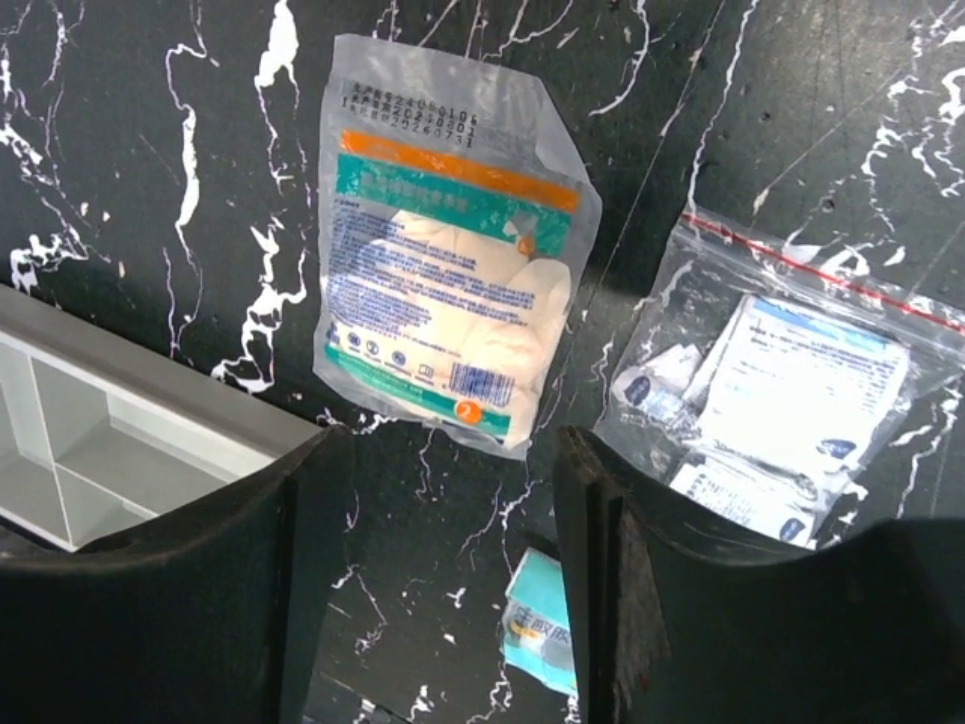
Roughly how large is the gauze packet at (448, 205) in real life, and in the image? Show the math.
Actual span: about 12.8 cm
Edges: (396, 414), (484, 63)
Span in the image = sqrt((484 - 396)^2 + (414 - 63)^2) = 362 px
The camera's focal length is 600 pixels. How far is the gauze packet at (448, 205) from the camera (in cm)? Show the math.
Depth = focal length * actual span / span in the image = 600 * 12.8 / 362 = 21.2 cm
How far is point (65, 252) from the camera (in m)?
0.272
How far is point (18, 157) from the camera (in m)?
0.254
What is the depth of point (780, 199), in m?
0.165
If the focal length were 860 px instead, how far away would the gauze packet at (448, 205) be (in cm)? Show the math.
Depth = focal length * actual span / span in the image = 860 * 12.8 / 362 = 30.4 cm
